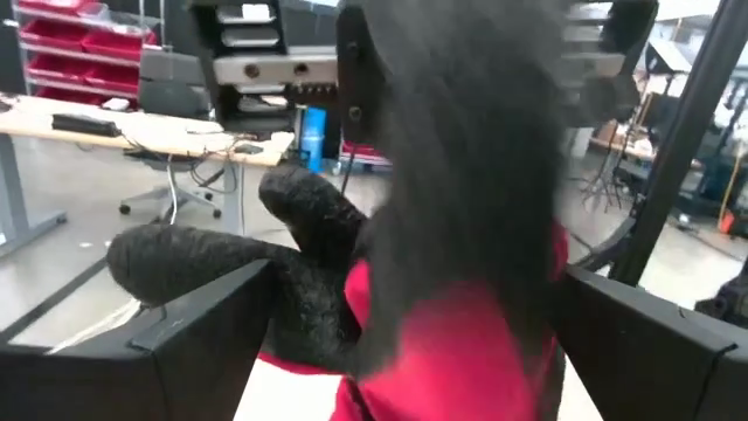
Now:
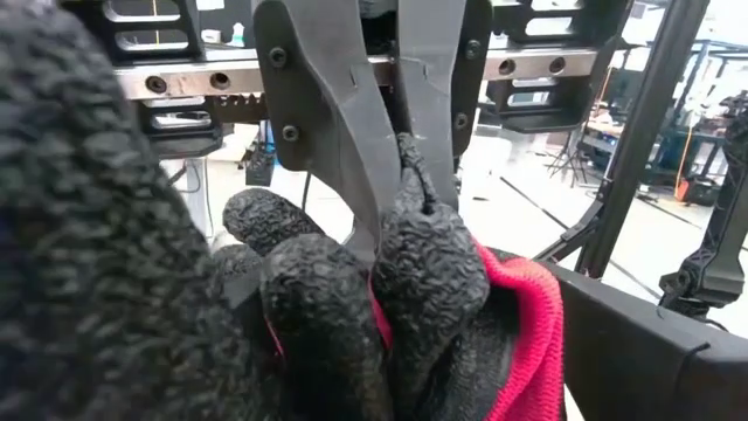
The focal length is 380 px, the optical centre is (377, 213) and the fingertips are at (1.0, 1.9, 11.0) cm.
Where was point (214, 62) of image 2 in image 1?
[296, 55]
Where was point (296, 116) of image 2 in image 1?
[362, 98]
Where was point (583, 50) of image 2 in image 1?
[613, 55]
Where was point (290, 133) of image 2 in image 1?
[356, 113]
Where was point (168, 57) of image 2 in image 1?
[260, 50]
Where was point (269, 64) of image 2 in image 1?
[346, 55]
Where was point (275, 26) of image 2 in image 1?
[352, 25]
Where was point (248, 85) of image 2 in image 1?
[323, 74]
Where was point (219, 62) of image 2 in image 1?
[300, 55]
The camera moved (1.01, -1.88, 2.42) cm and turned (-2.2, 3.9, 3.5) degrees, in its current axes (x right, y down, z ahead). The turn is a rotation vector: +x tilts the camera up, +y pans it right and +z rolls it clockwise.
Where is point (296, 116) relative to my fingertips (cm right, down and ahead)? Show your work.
Match in image 1: (362, 98)
Lens distortion: small
Corrected for the turn = (362, 98) rotated by (2.2, -3.9, -3.5) degrees = (328, 83)
Disparity in y = 83 - 116 = -33 px
Pixels from centre = 83 - 213 = -130 px
Depth = (focal length * move down - pixels from centre * move ahead) / disparity = (380 * (-1.88) - (-130) * 2.42) / (-33) = (-714.4 - (-314.6)) / (-33) = -399.8 / (-33) = 12.1 cm
Right of the camera = (x - centre x) * depth / focal length = (296 - 377) * 12.1 / 380 = -2.6 cm
Down from the camera = (y - centre y) * depth / focal length = (116 - 213) * 12.1 / 380 = -3.1 cm
Offset = (right, down, depth) - fingertips = (-2.6, -3.1, 12.1) - (1.0, 1.9, 11.0) = (-3.6, -5.0, 1.1) cm
Between the fingers? no
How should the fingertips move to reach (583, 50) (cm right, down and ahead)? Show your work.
Match in image 1: (613, 55)
Lens distortion: small
Corrected for the turn = (613, 55) rotated by (2.2, -3.9, -3.5) degrees = (572, 31)
Disparity in y = 31 - 50 = -19 px
Pixels from centre = 31 - 213 = -182 px
Depth = (focal length * move down - pixels from centre * move ahead) / disparity = (380 * (-1.88) - (-182) * 2.42) / (-19) = (-714.4 - (-440.44)) / (-19) = -273.96 / (-19) = 14.4 cm
Right of the camera ≈ 7.9 cm
Down from the camera ≈ -6.3 cm
Offset = (right, down, depth) - fingertips = (7.9, -6.3, 14.4) - (1.0, 1.9, 11.0) = (6.9, -8.2, 3.4) cm
Between the fingers? no
